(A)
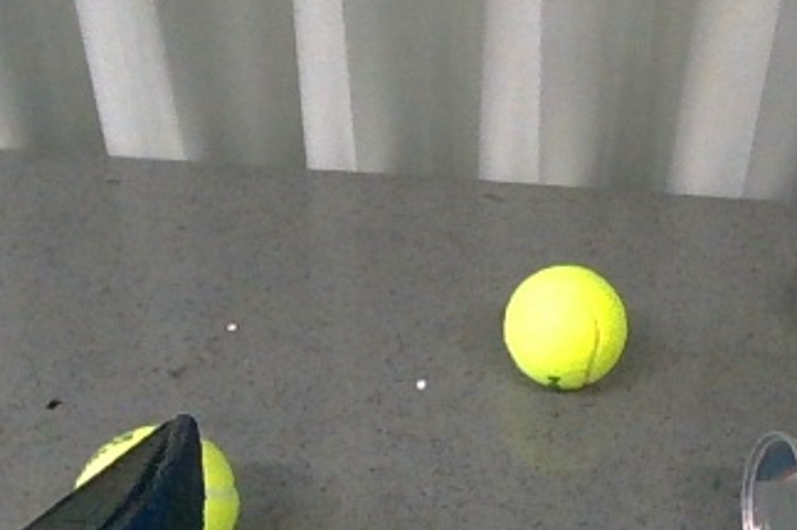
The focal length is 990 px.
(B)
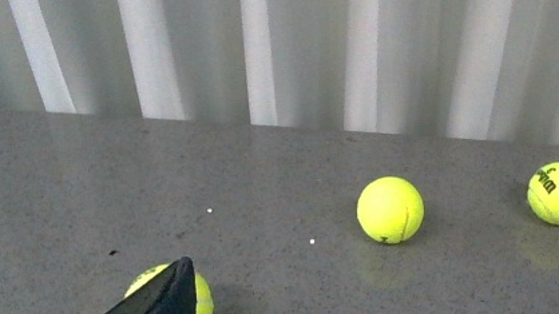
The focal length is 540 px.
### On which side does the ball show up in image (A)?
right

